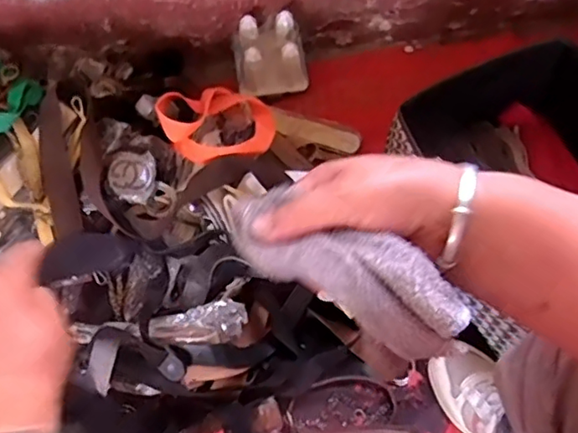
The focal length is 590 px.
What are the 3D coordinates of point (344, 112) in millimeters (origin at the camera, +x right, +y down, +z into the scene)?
(97, -183, 1050)

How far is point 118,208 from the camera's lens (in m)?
0.77

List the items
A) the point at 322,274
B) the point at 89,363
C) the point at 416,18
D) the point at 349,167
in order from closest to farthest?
the point at 322,274, the point at 349,167, the point at 89,363, the point at 416,18

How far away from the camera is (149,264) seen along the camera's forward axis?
783 millimetres

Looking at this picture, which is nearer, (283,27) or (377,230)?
(377,230)

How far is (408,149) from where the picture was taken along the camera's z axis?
0.82 metres

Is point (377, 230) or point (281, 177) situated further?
point (281, 177)

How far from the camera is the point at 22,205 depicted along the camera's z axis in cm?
76.4

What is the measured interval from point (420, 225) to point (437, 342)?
6.2 cm

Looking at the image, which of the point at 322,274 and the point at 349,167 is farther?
the point at 349,167

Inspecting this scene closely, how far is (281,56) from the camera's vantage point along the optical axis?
1009 mm

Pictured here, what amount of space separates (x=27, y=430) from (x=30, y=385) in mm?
23

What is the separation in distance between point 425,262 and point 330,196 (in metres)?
0.06

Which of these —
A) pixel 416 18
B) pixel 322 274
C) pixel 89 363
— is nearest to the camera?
pixel 322 274

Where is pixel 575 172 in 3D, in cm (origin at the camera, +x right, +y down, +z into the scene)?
(45.0, -6.8, 95.2)

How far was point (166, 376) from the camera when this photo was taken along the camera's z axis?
27.56 inches

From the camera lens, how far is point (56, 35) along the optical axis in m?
1.00

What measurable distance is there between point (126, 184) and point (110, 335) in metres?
0.20

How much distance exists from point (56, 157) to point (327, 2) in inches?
21.31

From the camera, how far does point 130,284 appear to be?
80.2cm

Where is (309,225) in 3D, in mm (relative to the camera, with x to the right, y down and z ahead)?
(11, 5, 314)

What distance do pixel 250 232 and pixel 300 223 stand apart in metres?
0.03

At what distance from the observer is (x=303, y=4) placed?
1034mm
